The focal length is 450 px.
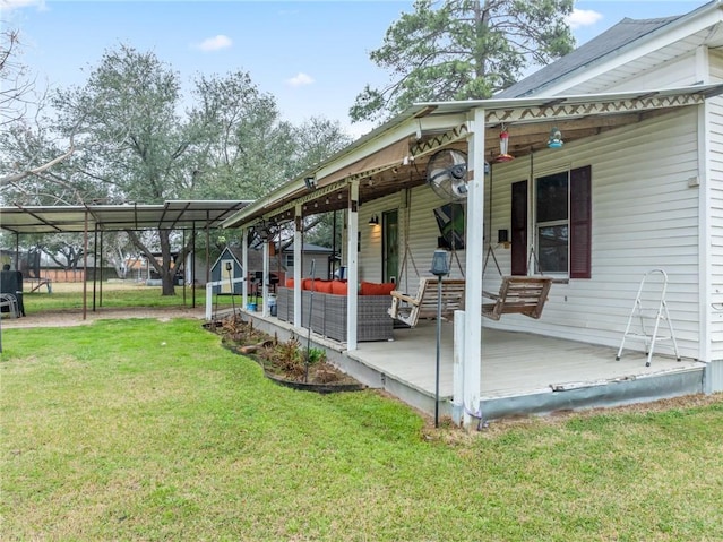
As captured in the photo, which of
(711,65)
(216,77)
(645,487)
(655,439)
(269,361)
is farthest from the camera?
(216,77)

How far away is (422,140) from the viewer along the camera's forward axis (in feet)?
12.7

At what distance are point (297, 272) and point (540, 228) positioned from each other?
11.4 ft

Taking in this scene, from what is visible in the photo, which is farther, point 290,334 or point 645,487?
point 290,334

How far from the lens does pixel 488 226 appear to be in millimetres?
6857

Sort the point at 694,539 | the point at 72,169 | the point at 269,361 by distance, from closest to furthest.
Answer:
the point at 694,539 < the point at 269,361 < the point at 72,169

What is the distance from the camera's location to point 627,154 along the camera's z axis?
4.84m

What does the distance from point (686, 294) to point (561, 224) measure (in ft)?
5.55

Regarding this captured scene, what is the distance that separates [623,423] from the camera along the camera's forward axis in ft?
11.1

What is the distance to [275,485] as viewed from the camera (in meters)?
2.49

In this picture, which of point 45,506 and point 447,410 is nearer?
point 45,506

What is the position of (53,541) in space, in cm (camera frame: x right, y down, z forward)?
(-138, 121, 201)

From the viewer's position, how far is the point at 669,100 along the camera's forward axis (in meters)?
4.02

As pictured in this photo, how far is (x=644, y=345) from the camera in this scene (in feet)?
15.3

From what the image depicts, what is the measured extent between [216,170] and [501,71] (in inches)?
441

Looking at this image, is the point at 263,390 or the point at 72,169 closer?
the point at 263,390

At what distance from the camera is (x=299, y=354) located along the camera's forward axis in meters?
5.67

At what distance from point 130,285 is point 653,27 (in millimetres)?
32083

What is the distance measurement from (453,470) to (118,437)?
2343 millimetres

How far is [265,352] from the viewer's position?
641 cm

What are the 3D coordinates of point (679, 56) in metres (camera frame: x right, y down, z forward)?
(3.10, -2.09, 4.37)

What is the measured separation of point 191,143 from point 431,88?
30.2 ft

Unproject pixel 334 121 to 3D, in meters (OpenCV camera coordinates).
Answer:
(-1.35, -7.43, 22.33)
